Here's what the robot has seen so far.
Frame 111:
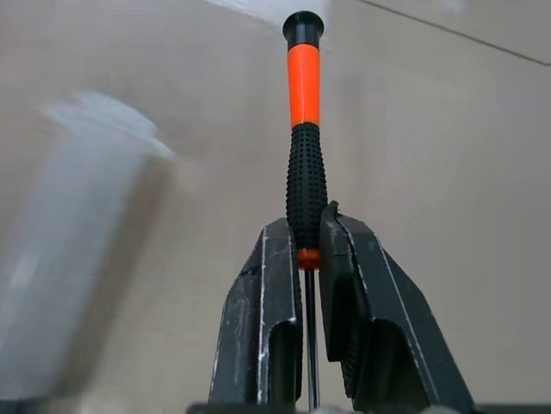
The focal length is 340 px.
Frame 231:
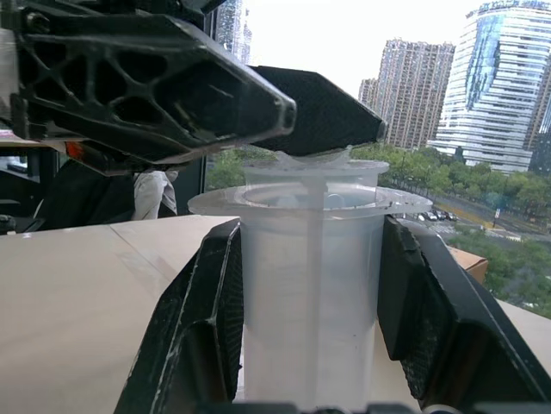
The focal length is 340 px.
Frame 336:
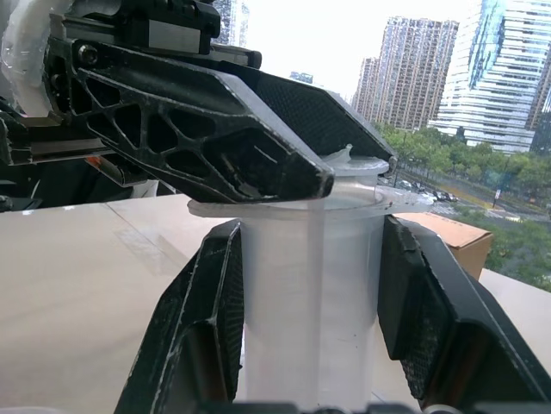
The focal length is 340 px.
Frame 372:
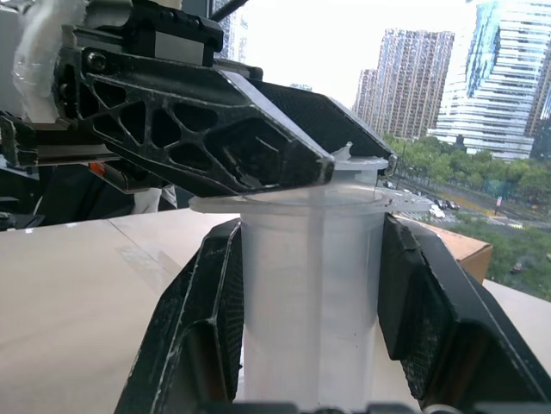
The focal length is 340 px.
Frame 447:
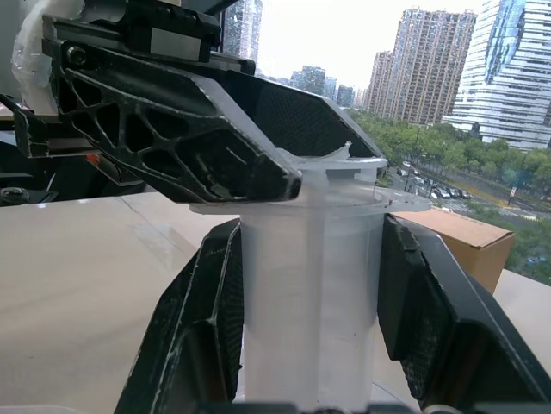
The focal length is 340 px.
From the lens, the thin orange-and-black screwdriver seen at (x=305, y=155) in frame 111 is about 10.2 centimeters away.
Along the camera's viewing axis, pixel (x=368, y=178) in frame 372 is 8.0 centimeters out.
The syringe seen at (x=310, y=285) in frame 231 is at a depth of 8.3 centimeters.
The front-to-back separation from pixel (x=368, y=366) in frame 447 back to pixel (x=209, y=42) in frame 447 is 2.4 centimeters.
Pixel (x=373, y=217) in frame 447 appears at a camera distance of 8.1 centimeters.
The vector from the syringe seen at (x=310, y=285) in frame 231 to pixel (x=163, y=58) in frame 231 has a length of 5.9 centimeters.
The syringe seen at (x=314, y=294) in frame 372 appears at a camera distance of 8.2 centimeters.
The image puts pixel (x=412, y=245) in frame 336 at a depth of 7.5 centimeters.
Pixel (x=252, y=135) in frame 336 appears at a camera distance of 6.5 centimeters.
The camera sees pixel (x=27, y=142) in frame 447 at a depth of 9.3 centimeters.
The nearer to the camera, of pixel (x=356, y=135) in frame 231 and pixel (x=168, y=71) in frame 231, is pixel (x=168, y=71) in frame 231.
